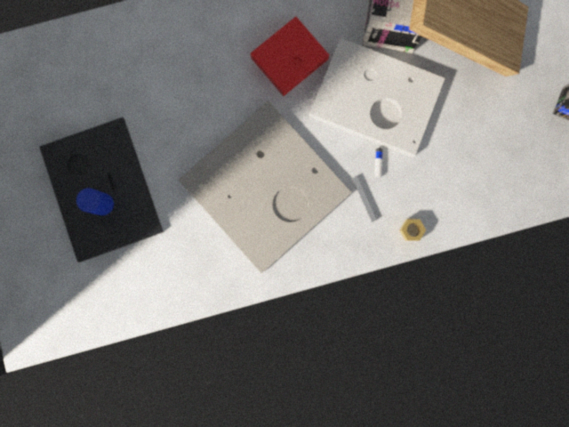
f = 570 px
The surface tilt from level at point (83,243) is 0°.
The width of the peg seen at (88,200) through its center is 3.3 centimetres.
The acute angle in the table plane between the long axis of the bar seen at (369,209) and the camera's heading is 23°.
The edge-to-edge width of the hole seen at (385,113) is 4.8 centimetres.
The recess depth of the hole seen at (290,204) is 0.5 centimetres.
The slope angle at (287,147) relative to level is 0°.
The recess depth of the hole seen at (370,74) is 0.3 centimetres.
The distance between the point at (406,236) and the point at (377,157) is 12.5 centimetres.
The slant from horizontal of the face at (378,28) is 90°.
